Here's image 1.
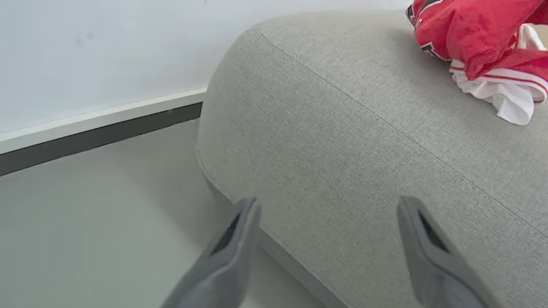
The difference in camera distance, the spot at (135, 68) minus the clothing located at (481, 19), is 29.7 cm.
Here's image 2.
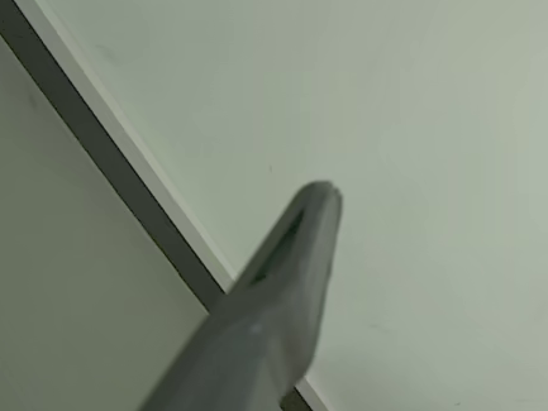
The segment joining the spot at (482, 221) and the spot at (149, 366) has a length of 44.5 cm.
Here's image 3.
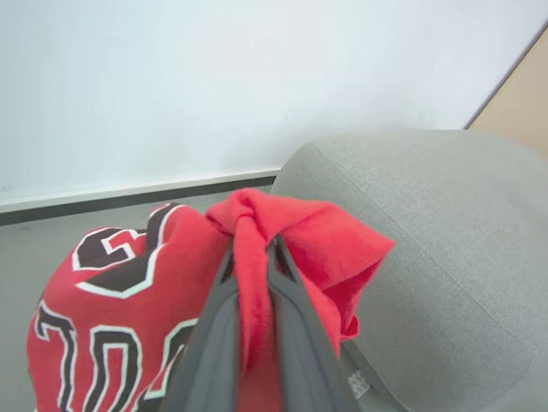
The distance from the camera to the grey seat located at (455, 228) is 47.0 cm.
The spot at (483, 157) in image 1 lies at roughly 31.2 cm from the camera.
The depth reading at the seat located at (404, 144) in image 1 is 32.9 cm.
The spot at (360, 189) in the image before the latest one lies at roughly 78.5 cm from the camera.
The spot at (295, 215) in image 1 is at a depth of 41.0 cm.
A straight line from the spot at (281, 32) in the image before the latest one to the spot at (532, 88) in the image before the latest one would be 29.3 cm long.
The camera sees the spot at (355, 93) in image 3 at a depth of 91.4 cm.
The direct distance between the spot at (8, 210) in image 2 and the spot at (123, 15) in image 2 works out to 23.9 cm.
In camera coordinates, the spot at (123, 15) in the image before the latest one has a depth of 73.9 cm.
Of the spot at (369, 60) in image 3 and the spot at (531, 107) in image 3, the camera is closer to the spot at (369, 60) in image 3.
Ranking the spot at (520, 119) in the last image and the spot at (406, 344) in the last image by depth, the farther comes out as the spot at (520, 119) in the last image.
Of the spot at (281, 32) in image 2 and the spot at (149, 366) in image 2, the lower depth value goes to the spot at (281, 32) in image 2.
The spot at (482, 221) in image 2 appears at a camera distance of 77.2 cm.
